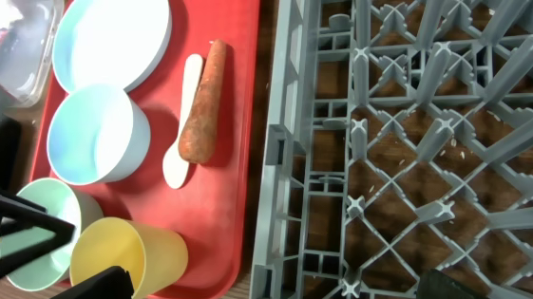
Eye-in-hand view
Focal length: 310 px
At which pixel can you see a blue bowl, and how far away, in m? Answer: x=96, y=133, 0.38 m
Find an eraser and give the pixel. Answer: There isn't an eraser in this view.
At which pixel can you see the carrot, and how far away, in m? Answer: x=204, y=104, 0.32 m
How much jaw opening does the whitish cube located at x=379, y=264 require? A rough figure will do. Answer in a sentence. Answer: I don't see a whitish cube.
